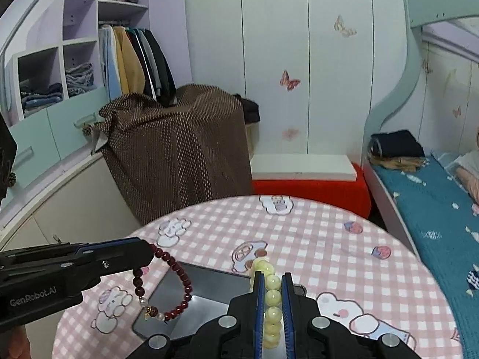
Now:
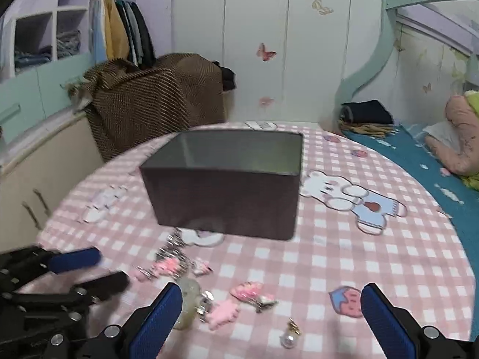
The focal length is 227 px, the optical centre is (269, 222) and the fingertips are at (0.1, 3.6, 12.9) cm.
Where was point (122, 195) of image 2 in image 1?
[128, 303]
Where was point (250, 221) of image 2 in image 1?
out of view
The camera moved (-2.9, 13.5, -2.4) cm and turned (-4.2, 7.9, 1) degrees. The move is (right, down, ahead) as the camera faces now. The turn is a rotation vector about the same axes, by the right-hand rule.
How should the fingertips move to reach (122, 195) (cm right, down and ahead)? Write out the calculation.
Same point in image 1: (128, 303)
Lens distortion: too large to triangulate
Estimated depth: about 25.6 cm
Right of the camera: about -19.8 cm
Down from the camera: about -3.6 cm
From the fingertips = (right, down, depth) - fingertips = (-19.8, -3.6, 25.6) - (0.1, 3.6, 12.9) = (-19.9, -7.2, 12.7) cm
Between the fingers? no
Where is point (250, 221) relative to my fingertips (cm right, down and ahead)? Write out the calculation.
Same point in image 1: out of view, so can't triangulate
Estimated depth: about 19.3 cm
Right of the camera = (x - centre x) * depth / focal length = (250 - 269) * 19.3 / 227 = -1.6 cm
Down from the camera = (y - centre y) * depth / focal length = (221 - 222) * 19.3 / 227 = -0.1 cm
From the fingertips = (right, down, depth) - fingertips = (-1.6, -0.1, 19.3) - (0.1, 3.6, 12.9) = (-1.7, -3.7, 6.4) cm
Between the fingers? no
